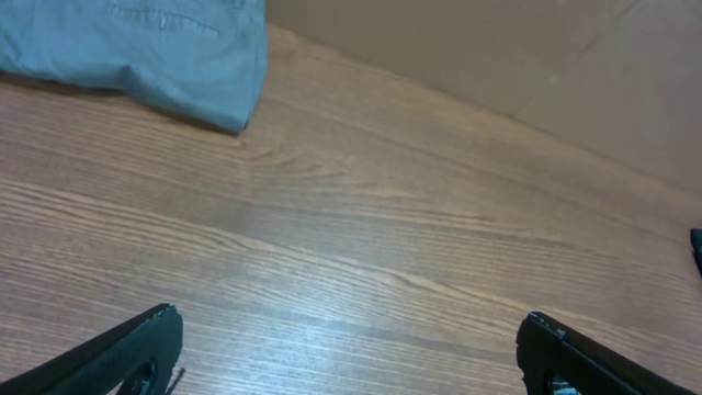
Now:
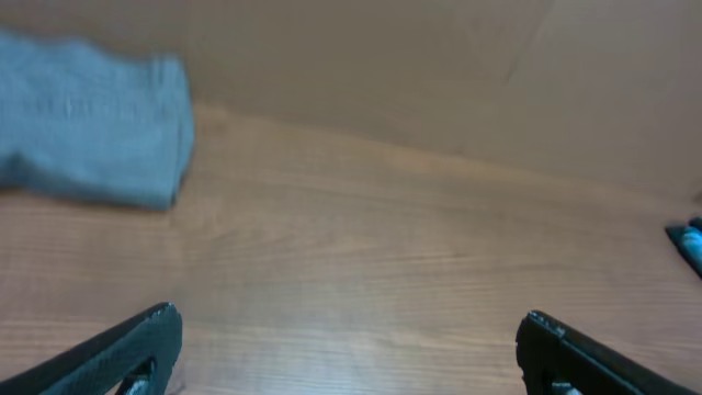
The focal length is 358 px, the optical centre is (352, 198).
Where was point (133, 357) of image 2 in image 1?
on the gripper
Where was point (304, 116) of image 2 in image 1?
[368, 53]
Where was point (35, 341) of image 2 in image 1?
[143, 226]
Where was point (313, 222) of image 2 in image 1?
[361, 164]
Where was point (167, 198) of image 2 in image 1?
[242, 123]
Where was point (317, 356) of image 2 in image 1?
[348, 280]
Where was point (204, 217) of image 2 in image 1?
[269, 144]
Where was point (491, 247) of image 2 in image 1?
[515, 216]
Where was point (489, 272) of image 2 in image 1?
[506, 239]
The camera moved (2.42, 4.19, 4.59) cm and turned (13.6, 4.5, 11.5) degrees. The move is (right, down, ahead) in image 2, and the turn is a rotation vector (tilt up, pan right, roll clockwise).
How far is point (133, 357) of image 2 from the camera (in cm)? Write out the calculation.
In image 1: it moves with the camera, so can't triangulate
Estimated depth: about 7.5 cm
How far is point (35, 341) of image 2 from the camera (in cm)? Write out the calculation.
In image 1: (143, 226)
Lens distortion: small
Without the rotation = (143, 226) rotated by (-13.6, -4.5, -11.5) degrees = (108, 369)
Parallax in x = 108 - 35 = 73 px
Pixels from centre = 108 - 352 = -244 px
Depth = (focal length * move right - pixels from centre * move ahead) / parallax = (358 * 2.42 - (-244) * 4.59) / 73 = (866.36 - (-1119.96)) / 73 = 1986.32 / 73 = 27.2 cm
